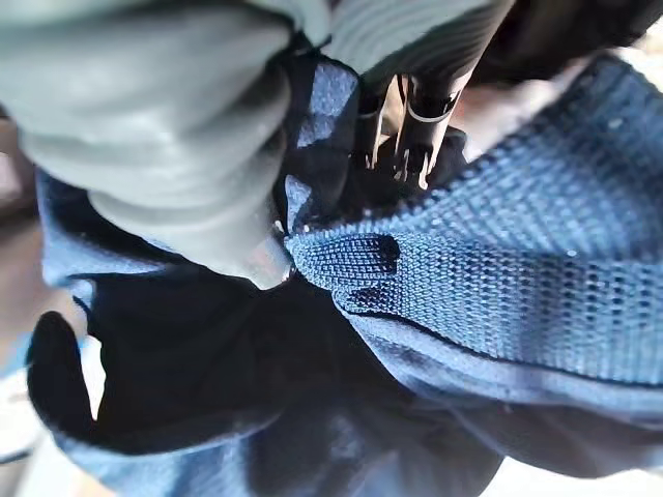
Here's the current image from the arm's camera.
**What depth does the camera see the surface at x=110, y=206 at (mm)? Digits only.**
70

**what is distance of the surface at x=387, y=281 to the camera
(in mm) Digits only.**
72

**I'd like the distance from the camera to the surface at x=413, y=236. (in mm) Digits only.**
63

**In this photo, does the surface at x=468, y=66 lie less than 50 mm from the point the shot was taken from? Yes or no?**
no

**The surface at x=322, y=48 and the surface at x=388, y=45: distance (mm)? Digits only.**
14

